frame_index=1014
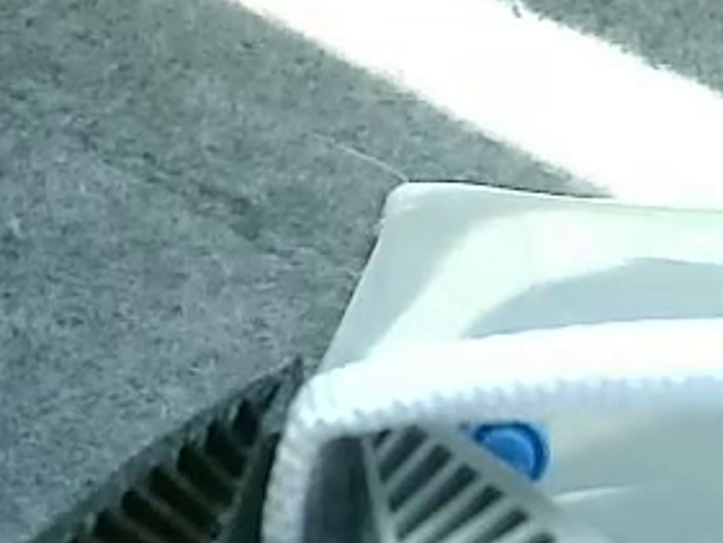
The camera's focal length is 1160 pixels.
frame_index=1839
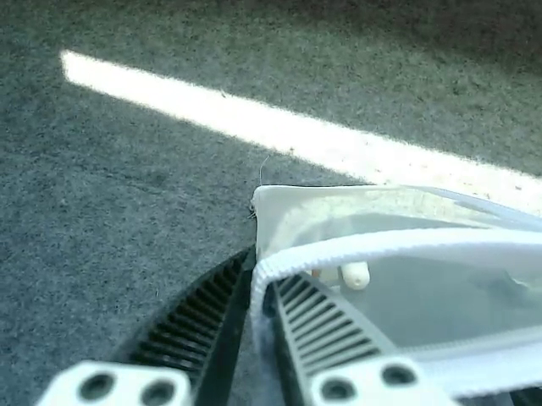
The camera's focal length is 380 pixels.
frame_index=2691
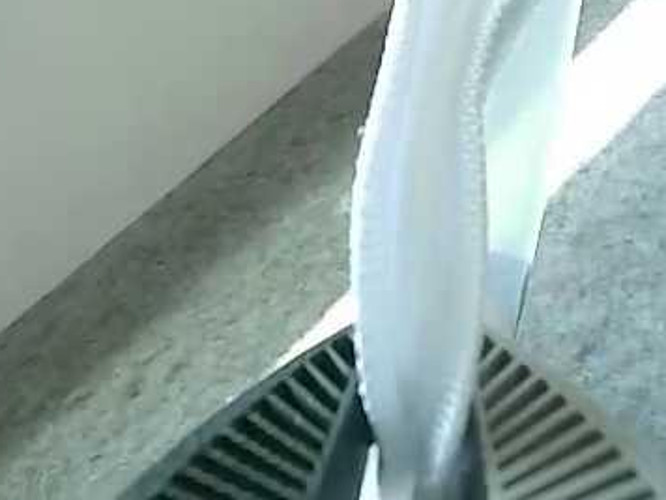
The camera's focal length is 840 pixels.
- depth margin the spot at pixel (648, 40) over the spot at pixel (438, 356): 32 cm.
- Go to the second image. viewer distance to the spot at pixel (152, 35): 34 cm.
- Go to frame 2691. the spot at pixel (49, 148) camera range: 54 cm.
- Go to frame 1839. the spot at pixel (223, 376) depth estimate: 9 cm.
